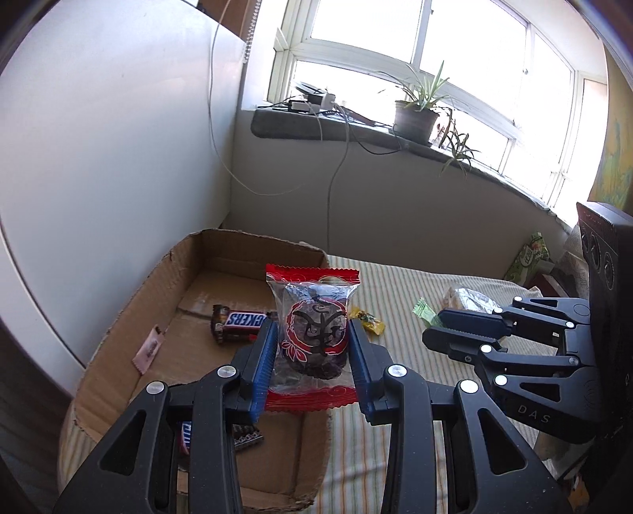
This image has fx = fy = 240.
Operator: Tell me the distance from the viewpoint to the spot at (x=224, y=185).
(1) 125.2 cm
(2) 14.1 cm
(3) 29.2 cm
(4) 60.5 cm
Robot: 4
Operator: how far between the spot at (x=468, y=95) and the spot at (x=459, y=121)
(1) 20.3 cm
(2) 200.8 cm
(3) 43.6 cm
(4) 93.6 cm
Robot: 1
Operator: how much behind the spot at (x=359, y=396) is the spot at (x=163, y=375)
(1) 34.7 cm
(2) 9.7 cm
(3) 14.8 cm
(4) 22.6 cm
Robot: 2
